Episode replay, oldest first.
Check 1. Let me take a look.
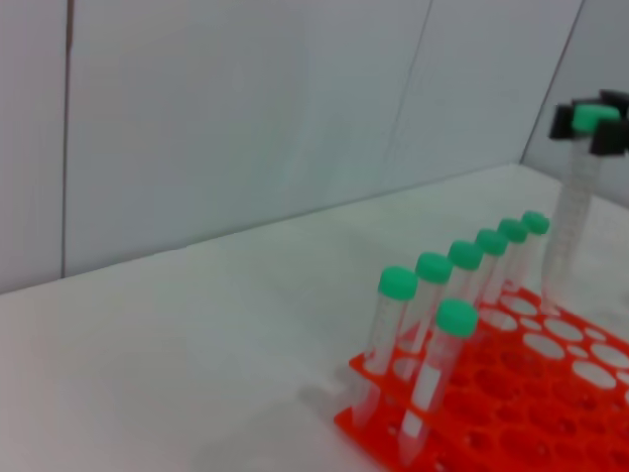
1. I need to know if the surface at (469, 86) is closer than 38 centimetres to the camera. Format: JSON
{"value": false}
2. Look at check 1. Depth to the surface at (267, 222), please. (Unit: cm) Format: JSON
{"value_cm": 62.5}
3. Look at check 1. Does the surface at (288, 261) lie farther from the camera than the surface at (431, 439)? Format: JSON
{"value": true}
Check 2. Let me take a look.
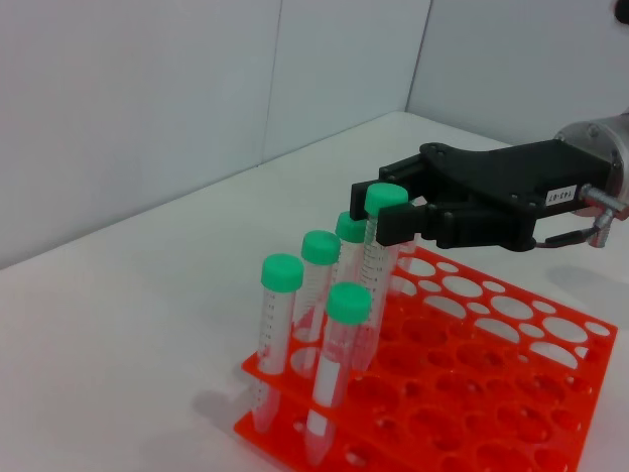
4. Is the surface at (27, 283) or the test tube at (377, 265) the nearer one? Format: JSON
{"value": "test tube at (377, 265)"}
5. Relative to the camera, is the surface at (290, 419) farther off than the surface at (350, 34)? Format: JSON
{"value": false}
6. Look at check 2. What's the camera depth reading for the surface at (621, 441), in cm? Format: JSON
{"value_cm": 40.4}
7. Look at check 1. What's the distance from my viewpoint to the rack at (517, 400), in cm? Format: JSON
{"value_cm": 36.7}
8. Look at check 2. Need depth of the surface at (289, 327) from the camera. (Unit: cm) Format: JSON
{"value_cm": 31.5}
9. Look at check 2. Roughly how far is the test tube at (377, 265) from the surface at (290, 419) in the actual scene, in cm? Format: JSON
{"value_cm": 10.3}
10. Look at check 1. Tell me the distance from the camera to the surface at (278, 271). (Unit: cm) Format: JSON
{"value_cm": 54.9}
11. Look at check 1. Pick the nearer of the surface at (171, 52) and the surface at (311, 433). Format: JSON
{"value": "surface at (311, 433)"}
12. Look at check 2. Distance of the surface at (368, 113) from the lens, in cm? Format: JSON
{"value_cm": 89.7}
